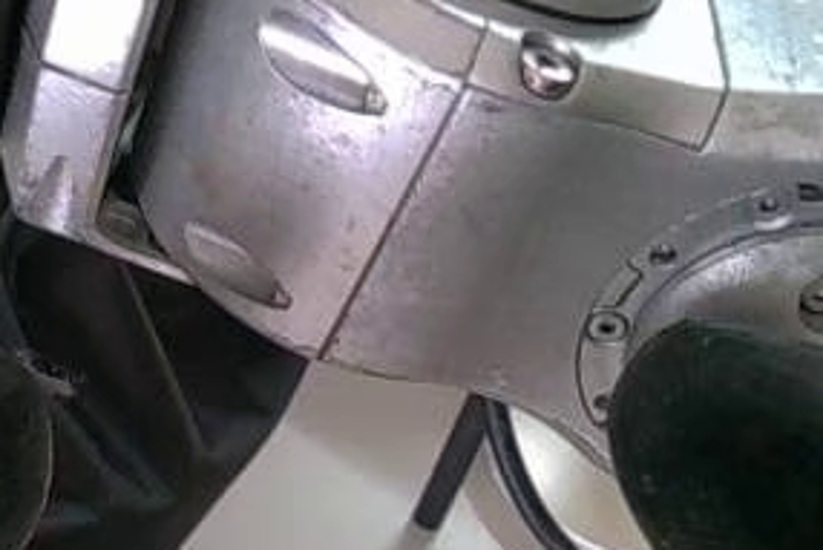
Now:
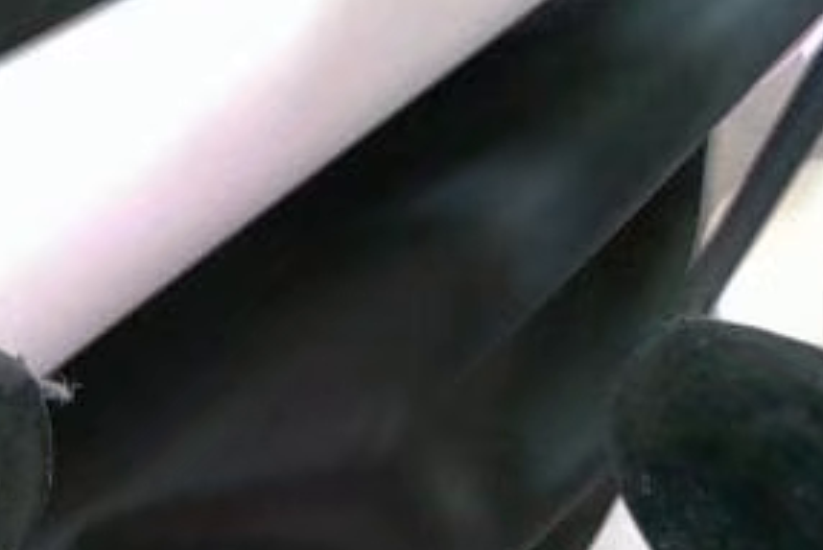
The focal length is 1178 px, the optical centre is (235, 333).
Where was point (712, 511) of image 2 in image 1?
on the gripper
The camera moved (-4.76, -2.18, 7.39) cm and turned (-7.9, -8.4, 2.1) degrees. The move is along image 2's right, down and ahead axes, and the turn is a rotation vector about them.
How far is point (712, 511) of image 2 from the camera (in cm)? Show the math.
In image 1: it moves with the camera, so can't triangulate
Depth by eye: about 8.6 cm
